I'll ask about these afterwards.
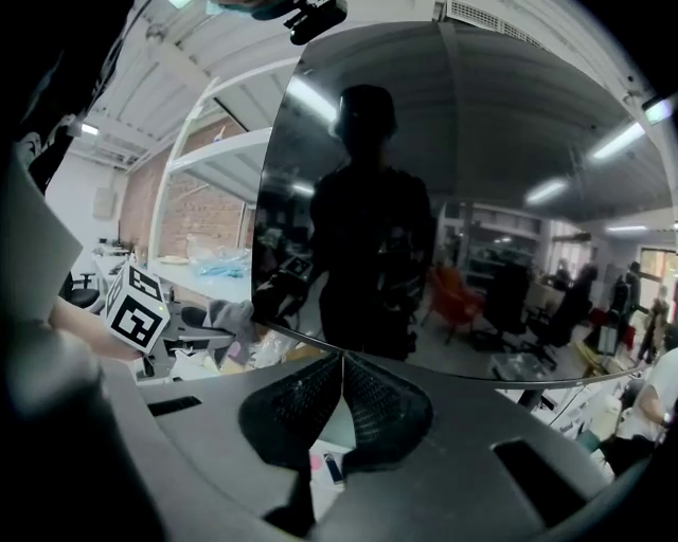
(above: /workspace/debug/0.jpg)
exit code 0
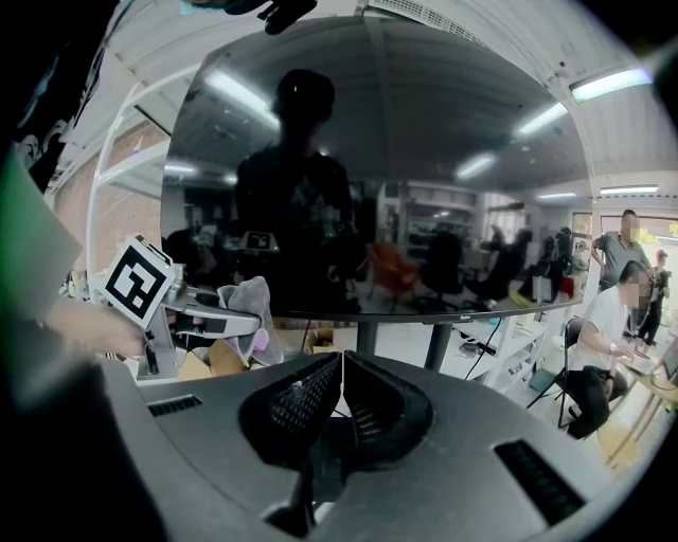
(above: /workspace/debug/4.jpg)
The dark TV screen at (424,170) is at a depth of 19.4cm.
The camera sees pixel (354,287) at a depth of 23.9cm.
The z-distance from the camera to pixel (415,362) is 71.7cm.
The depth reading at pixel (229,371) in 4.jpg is 45.7cm.
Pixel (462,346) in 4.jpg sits 77.6cm from the camera.
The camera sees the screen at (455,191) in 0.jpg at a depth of 14.8cm.
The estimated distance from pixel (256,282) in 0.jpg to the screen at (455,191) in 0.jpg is 32.2cm.
